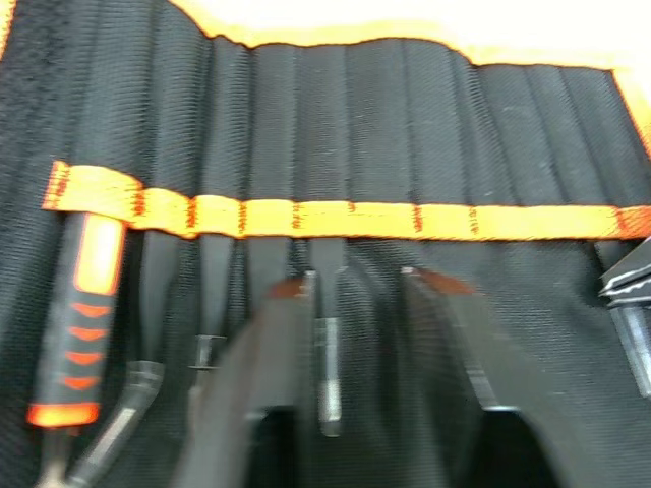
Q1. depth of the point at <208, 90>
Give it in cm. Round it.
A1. 11 cm

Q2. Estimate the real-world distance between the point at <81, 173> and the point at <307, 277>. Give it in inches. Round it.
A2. 2 in

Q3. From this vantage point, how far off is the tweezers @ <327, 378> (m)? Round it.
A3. 0.10 m

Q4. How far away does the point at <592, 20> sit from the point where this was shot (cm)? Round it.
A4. 15 cm

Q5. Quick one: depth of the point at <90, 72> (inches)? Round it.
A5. 4 in

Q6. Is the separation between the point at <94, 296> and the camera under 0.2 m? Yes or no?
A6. Yes

